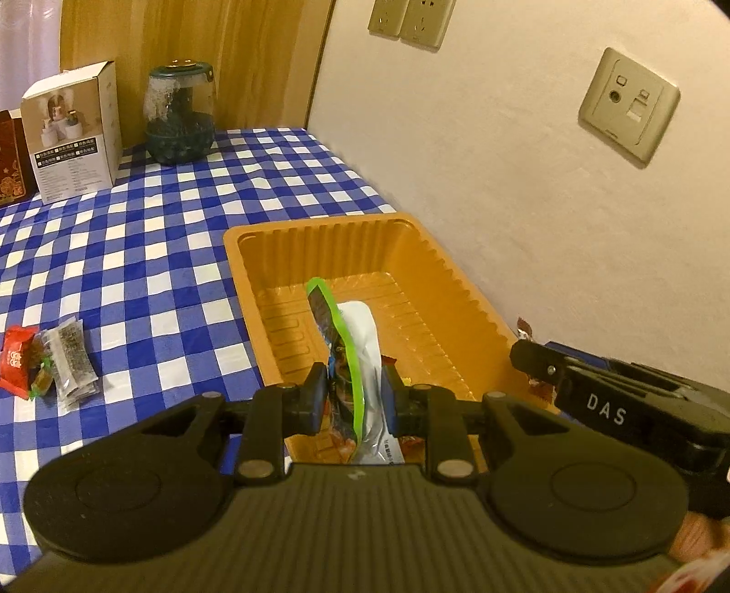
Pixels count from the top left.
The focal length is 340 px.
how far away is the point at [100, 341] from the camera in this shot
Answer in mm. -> about 255 mm
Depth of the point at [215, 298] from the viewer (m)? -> about 0.327 m
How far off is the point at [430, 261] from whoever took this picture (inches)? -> about 14.1 in
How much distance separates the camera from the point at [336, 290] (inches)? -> about 14.6 in
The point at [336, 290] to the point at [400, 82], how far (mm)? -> about 332 mm
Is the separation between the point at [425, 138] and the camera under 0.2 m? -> no
